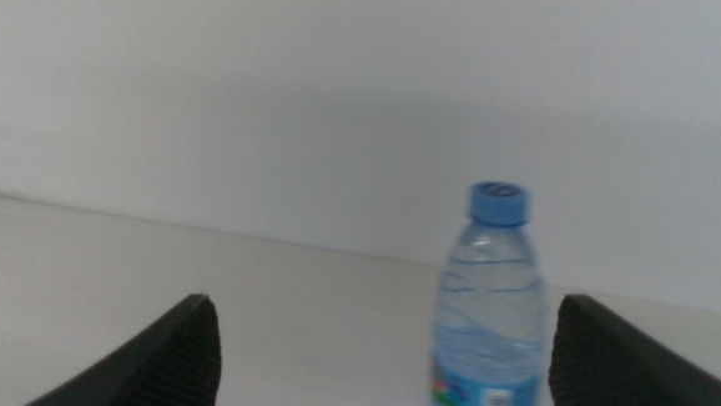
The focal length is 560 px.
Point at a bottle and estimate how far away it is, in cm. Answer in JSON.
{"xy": [489, 325], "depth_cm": 32.0}
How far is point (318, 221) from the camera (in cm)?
57.7
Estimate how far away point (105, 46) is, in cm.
57.2
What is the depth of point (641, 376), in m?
0.085
